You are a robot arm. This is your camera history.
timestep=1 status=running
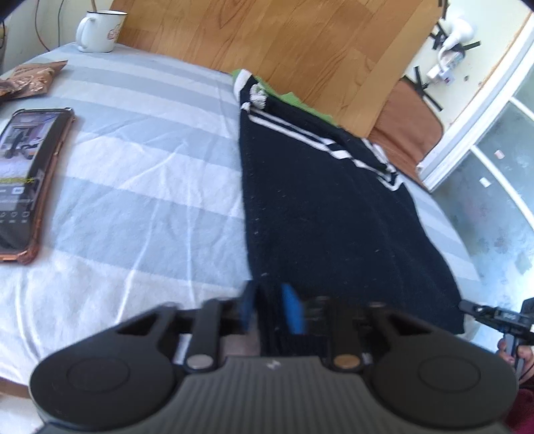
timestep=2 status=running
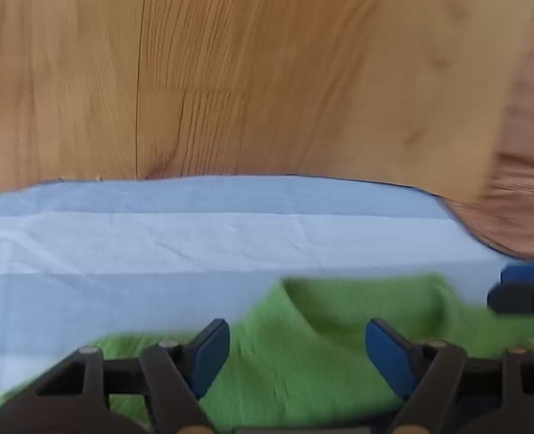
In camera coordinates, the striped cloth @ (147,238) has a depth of 25.9 cm.
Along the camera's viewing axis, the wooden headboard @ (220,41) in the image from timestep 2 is 26.0 cm out.
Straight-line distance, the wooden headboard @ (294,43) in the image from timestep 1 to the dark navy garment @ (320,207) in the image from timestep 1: 48.0 cm.
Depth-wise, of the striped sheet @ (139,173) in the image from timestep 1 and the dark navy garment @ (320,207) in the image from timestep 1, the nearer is the striped sheet.
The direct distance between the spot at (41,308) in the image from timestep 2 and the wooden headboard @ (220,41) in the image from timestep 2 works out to 22.7 cm.
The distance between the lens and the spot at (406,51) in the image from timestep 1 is 49.5 cm.
